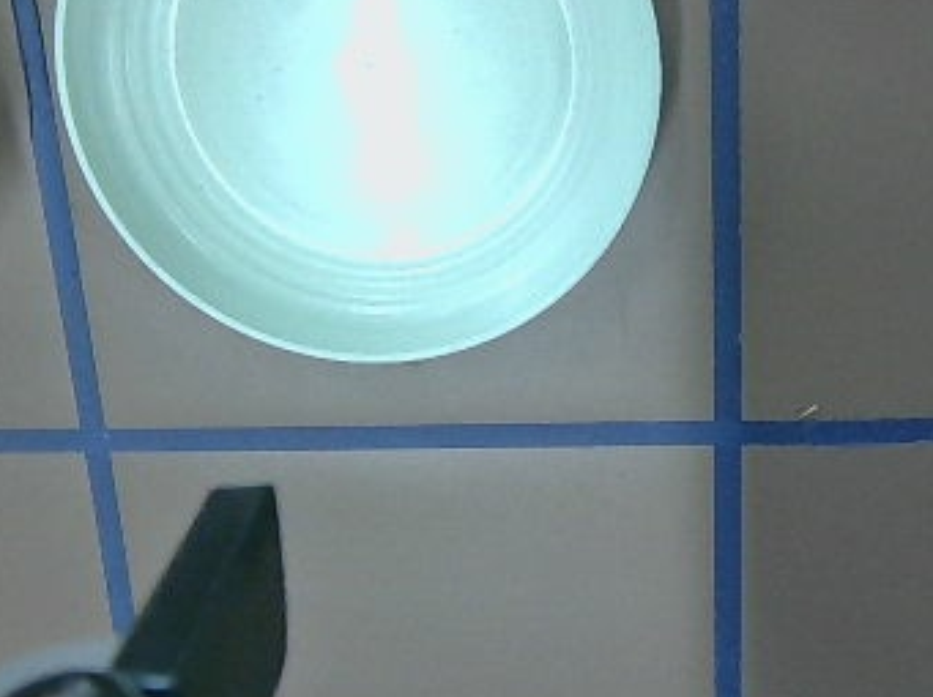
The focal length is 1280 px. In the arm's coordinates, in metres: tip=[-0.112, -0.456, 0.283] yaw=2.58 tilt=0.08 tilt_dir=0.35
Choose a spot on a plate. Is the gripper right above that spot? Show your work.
Plate: pixel (359, 39)
Where the gripper would land: (663, 105)
Gap right in the picture ≈ -0.101 m
Gap up in the picture ≈ 0.020 m
Picture right, in the arm's axes = (cos(yaw), sin(yaw)) = (cos(2.58), sin(2.58)) = (-0.846, 0.533)
Picture up, in the arm's axes = (-sin(yaw), cos(yaw)) = (-0.533, -0.846)
Move = gap right × picture right + gap up × picture up = -0.101 × (-0.846, 0.533) + 0.020 × (-0.533, -0.846) = (0.075, -0.071) m
Target = tip + move = (-0.112, -0.456) + (0.075, -0.071) = (-0.037, -0.527) m
Length of the move = √(0.075² + (-0.071)²) = 0.103 m
Lined up (within 0.02 m)? 0.103 ≥ 0.02, so no
